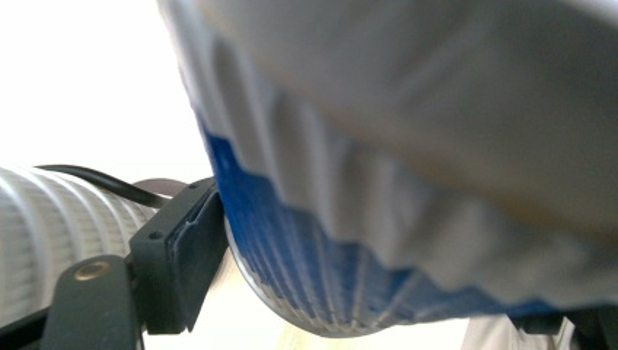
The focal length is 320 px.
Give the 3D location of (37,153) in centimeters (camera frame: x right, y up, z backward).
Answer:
(-22.8, 1.8, -26.3)

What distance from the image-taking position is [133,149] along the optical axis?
0.271 metres

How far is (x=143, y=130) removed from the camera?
274 mm

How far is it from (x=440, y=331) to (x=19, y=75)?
42.6cm

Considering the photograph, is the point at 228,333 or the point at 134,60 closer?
the point at 228,333

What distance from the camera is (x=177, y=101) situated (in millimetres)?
280

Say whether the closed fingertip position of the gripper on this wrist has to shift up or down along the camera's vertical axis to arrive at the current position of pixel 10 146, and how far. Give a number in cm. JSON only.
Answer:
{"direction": "up", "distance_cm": 3.1}

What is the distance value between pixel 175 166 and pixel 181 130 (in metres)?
0.033

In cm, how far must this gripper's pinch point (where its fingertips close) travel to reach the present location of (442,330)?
22.7

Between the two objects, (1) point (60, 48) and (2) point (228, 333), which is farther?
(1) point (60, 48)

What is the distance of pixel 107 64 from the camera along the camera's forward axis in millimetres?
280

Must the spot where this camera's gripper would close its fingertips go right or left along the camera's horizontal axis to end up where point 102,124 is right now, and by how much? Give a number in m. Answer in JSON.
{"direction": "left", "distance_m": 0.188}

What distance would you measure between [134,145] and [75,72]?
0.282 ft

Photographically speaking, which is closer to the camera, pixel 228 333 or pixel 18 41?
pixel 228 333

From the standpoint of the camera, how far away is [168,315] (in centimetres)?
6.6

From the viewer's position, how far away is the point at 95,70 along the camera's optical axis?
0.278 m

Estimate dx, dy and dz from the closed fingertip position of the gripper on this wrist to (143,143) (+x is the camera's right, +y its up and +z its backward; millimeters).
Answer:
(-153, 35, -159)

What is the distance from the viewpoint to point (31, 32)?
0.913 feet

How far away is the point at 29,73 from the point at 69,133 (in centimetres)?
6.5

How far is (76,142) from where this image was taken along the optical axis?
0.878 feet

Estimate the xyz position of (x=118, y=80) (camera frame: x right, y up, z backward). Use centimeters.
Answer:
(-16.9, 8.4, -27.8)

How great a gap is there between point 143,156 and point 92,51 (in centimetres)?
10.8

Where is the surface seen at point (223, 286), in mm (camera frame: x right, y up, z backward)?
(-71, -92, -260)

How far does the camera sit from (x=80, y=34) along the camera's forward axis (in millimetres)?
282

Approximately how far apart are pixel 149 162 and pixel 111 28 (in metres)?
0.131
